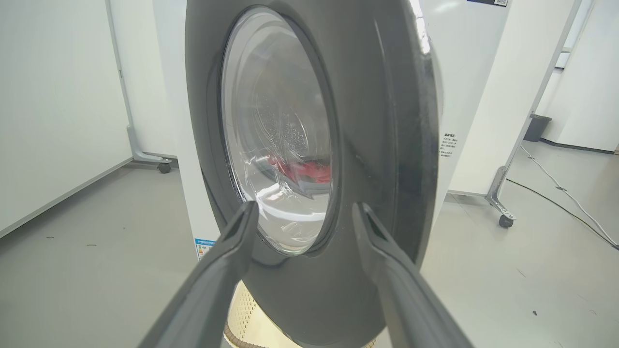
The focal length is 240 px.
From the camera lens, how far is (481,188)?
101.5 cm

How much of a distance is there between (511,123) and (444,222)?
1.494 feet

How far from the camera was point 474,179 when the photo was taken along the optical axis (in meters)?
1.000

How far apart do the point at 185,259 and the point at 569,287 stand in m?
1.114

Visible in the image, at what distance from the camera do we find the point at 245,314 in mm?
468

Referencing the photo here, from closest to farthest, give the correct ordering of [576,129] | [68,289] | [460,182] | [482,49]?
[482,49] < [68,289] < [460,182] < [576,129]

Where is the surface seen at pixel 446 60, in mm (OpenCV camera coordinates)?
(210, -169, 362)

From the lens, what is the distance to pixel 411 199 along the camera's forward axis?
0.369 feet

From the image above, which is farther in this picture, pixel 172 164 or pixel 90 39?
pixel 172 164

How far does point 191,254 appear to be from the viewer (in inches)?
25.92

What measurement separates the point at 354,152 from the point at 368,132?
15 millimetres

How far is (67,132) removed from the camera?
28.72 inches

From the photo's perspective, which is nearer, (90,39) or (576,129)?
(90,39)

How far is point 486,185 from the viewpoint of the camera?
3.304ft

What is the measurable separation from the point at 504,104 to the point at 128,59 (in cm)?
140.1

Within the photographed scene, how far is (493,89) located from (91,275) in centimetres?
135.1

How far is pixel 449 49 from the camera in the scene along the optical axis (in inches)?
14.04

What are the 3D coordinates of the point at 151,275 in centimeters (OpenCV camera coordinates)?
(-39.9, 26.7, 58.8)

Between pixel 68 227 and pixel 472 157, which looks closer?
pixel 68 227

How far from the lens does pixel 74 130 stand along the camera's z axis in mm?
750

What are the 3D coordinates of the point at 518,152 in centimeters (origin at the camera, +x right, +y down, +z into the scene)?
(166.0, -13.2, 185.6)

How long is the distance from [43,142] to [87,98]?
196 millimetres

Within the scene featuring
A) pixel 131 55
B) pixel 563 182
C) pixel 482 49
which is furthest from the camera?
pixel 563 182
